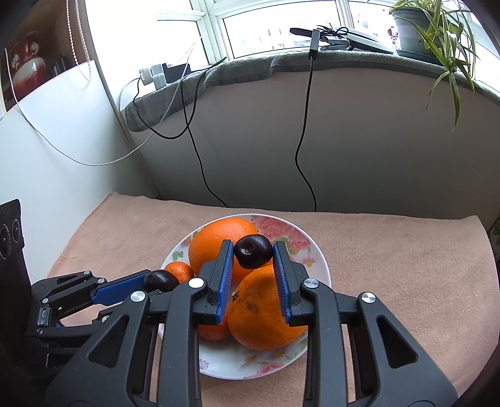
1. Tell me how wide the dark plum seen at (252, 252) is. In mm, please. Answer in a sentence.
It's about 23 millimetres across.
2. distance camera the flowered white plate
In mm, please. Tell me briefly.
Roughly 119 millimetres.
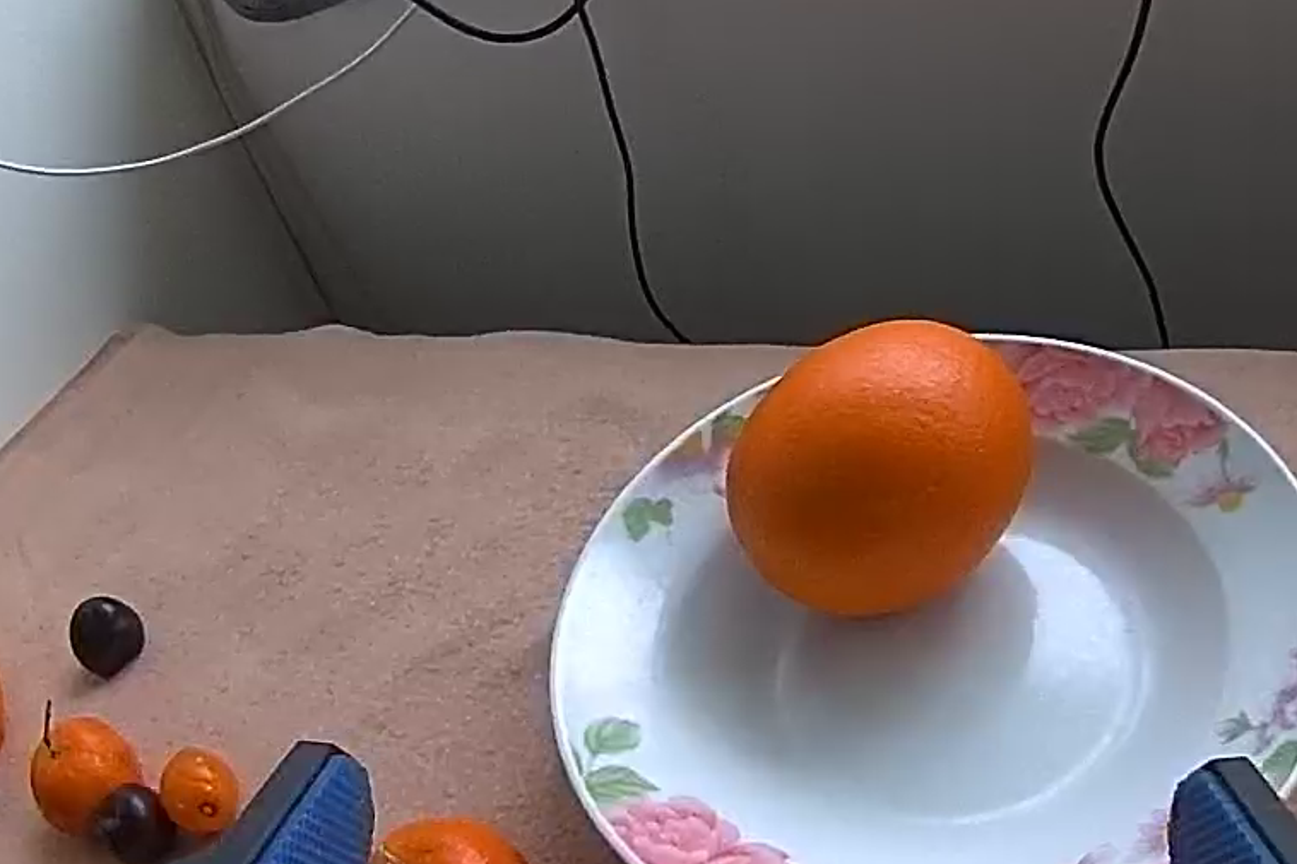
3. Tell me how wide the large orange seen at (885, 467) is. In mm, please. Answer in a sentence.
It's about 75 millimetres across.
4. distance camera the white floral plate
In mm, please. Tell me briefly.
Roughly 227 millimetres.
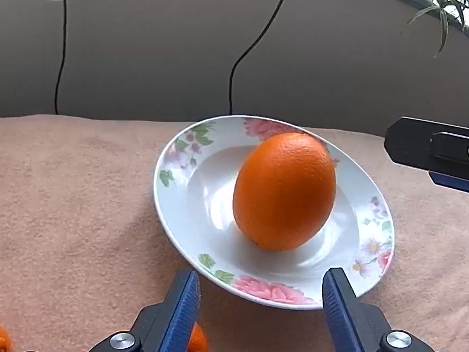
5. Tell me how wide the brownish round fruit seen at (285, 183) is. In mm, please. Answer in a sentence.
It's about 62 millimetres across.
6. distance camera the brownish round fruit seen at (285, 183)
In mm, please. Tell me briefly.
Roughly 189 millimetres.
